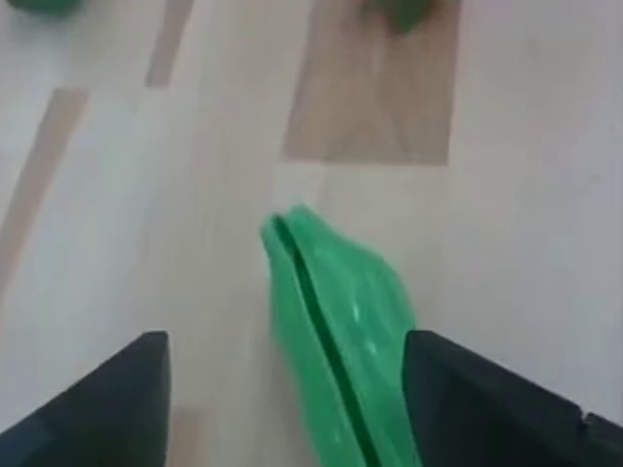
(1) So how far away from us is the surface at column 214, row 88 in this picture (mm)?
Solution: 207 millimeters
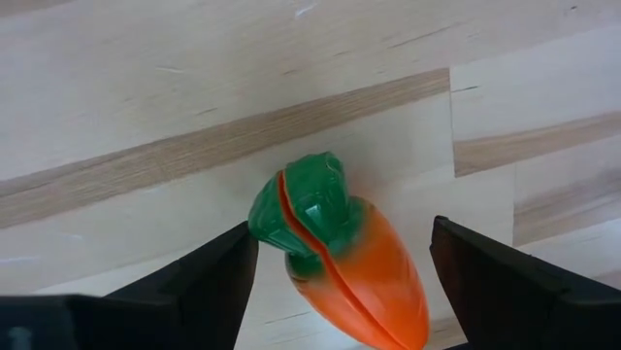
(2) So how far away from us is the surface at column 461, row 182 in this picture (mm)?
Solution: 128 millimeters
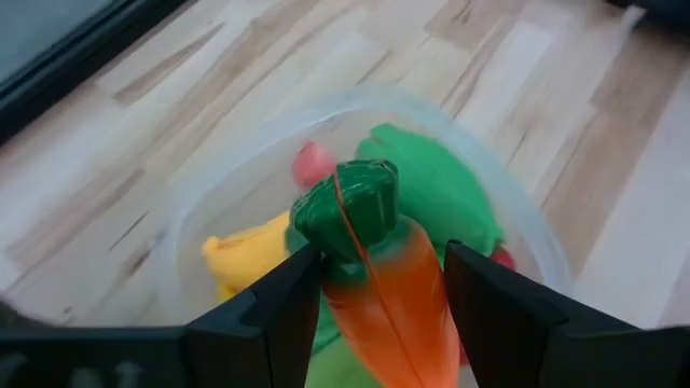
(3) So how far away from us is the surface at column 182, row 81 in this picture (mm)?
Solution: 268 millimeters
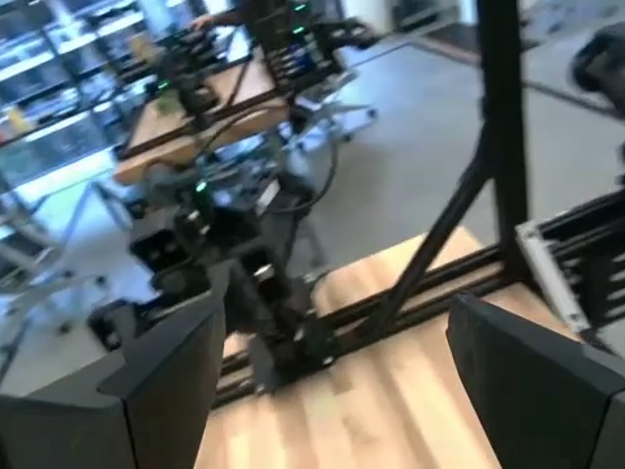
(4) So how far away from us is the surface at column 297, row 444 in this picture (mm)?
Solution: 550 millimeters
